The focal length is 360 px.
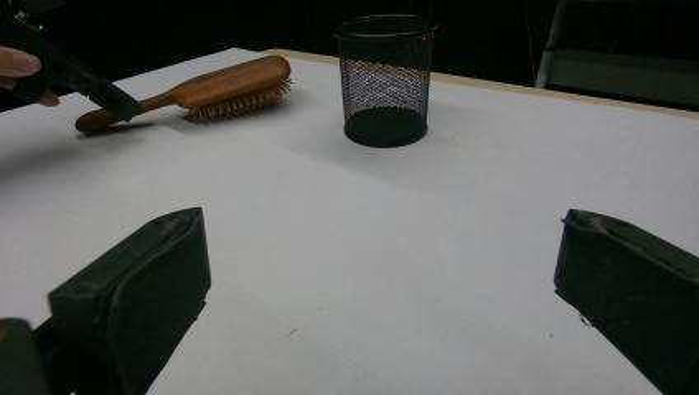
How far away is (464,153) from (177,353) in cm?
25.8

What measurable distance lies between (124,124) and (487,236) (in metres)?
0.402

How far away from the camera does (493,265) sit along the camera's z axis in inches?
8.19

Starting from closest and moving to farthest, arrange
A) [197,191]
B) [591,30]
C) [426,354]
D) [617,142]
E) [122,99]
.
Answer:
[426,354], [197,191], [617,142], [122,99], [591,30]

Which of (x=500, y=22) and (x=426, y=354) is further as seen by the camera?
(x=500, y=22)

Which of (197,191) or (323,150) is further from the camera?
(323,150)

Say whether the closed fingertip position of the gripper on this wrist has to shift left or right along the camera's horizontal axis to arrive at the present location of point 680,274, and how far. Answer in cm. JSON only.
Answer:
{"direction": "right", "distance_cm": 4.9}

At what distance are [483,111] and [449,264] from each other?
0.232 m

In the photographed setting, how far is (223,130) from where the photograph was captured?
0.378 m

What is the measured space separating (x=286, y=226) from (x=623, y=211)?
0.229 meters

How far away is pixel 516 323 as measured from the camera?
0.177 meters

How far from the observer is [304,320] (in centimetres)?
18.6

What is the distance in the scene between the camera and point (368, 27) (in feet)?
1.064

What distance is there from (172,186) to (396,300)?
211mm

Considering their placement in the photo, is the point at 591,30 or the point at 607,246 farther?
the point at 591,30

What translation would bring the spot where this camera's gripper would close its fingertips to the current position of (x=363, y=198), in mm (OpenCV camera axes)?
(2, -5, 156)

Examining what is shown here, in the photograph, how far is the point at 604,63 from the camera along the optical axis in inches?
54.49

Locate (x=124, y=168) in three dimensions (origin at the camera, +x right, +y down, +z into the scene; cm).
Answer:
(-20.4, -2.6, 32.4)

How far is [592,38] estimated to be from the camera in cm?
147.9

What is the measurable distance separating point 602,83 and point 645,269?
5.658ft

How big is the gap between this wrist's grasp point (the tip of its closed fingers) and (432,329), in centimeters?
9.4

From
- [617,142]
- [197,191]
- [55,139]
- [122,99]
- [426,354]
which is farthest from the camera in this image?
[55,139]

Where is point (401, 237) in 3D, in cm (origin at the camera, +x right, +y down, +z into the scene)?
(3.4, 2.7, 23.2)

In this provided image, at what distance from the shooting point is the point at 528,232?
9.01 inches

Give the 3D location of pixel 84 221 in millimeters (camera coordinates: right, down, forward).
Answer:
(-196, 18, 264)

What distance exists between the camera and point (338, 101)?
1.408 ft

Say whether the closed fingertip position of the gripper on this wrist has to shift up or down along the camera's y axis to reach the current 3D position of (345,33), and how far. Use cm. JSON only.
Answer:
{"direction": "up", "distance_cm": 13.8}
